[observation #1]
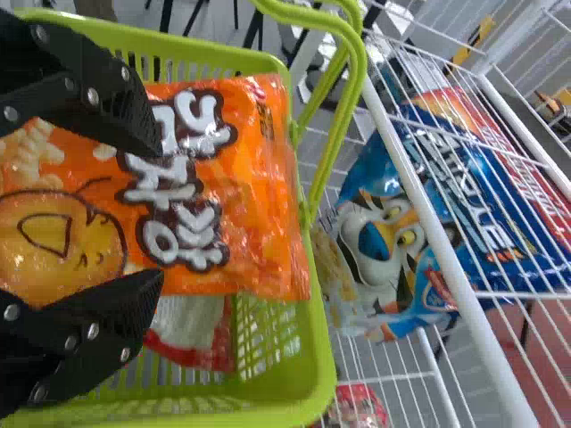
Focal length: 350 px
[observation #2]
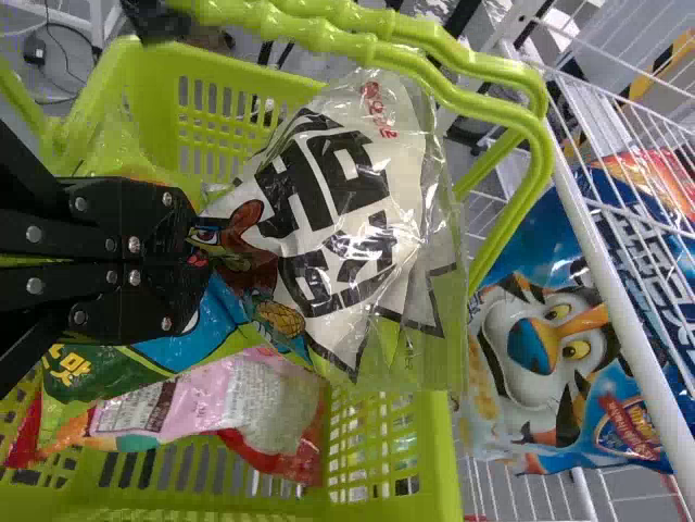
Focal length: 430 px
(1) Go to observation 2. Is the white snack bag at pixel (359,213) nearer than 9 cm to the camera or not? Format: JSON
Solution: {"result": false}
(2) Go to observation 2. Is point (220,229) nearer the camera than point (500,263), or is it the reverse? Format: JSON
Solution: {"result": "point (220,229)"}
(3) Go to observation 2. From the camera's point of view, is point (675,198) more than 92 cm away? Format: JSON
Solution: {"result": false}
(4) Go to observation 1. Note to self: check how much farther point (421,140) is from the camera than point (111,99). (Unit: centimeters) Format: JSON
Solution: {"result_cm": 29.6}
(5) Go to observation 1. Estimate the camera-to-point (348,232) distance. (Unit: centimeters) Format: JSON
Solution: {"result_cm": 46.5}
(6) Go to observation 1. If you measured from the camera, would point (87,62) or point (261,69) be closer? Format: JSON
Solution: {"result": "point (87,62)"}
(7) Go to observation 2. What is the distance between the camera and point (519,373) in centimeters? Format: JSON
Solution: {"result_cm": 40.3}
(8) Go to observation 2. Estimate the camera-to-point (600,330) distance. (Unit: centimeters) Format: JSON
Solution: {"result_cm": 36.3}
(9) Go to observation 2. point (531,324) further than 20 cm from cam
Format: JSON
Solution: {"result": true}
